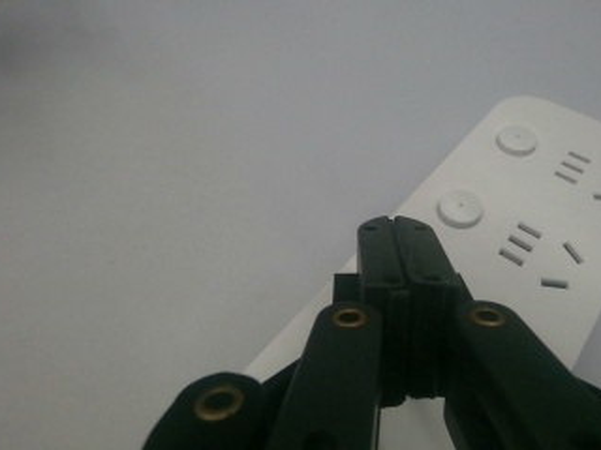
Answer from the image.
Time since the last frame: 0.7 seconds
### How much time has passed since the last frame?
0.7 seconds have passed since the last frame.

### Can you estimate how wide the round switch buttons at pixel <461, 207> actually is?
about 0.014 m

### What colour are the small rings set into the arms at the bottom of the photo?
Brassy gold

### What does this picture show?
A black gripper with closed jaws is in front of a white power strip with round buttons, on a plain pale grey surface.

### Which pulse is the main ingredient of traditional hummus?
Chickpeas

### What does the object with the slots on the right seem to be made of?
Hard plastic

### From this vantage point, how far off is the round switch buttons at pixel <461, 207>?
about 0.135 m

